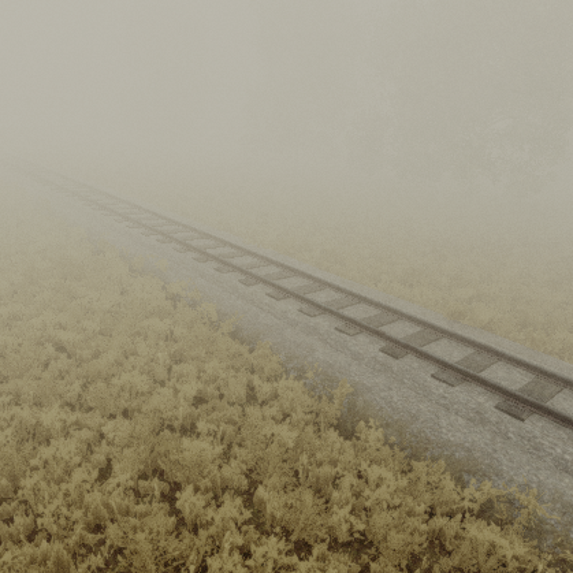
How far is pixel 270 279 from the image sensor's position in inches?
501

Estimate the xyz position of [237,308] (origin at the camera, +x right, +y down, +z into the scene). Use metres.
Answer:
(-1.34, 0.60, 11.44)

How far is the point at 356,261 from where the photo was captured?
17.5 metres

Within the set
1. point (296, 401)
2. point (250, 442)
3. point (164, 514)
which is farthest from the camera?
point (296, 401)

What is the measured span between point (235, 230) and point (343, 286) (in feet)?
27.6

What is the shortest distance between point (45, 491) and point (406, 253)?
15.9 metres

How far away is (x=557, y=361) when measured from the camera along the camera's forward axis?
1091 cm

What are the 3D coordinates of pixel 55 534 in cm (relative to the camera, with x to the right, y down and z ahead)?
(-298, 319, 506)

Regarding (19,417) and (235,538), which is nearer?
(235,538)

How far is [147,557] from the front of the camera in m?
4.59

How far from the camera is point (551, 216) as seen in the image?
109 ft

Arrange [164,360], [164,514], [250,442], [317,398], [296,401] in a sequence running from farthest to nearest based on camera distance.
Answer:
[164,360]
[317,398]
[296,401]
[250,442]
[164,514]

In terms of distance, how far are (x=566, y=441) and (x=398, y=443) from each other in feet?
8.66

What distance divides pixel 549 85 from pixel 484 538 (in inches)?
1341

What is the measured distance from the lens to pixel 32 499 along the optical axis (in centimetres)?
521

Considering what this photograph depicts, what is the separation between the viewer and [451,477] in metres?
6.95

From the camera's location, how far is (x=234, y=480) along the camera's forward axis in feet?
20.6

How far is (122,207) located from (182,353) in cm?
1375

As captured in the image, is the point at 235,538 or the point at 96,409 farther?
the point at 96,409

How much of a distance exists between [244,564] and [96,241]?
552 inches

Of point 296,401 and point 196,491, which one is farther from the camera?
point 296,401
